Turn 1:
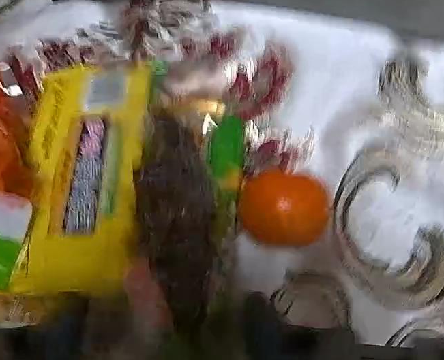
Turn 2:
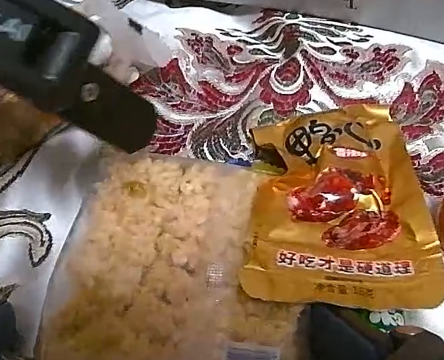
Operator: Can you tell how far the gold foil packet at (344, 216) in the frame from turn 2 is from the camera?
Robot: The gold foil packet at (344, 216) in the frame from turn 2 sits about 6.2 in away.
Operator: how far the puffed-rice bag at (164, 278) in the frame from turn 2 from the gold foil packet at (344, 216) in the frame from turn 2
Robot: Around 2.3 in, point to point.
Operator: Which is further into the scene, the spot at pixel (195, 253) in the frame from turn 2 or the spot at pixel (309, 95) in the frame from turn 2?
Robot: the spot at pixel (309, 95) in the frame from turn 2
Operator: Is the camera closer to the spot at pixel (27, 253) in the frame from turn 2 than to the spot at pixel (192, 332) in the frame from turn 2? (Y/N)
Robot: N.
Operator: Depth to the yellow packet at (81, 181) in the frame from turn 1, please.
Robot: I'd say 6.9 in.
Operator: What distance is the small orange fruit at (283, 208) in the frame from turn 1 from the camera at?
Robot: About 7.0 in.
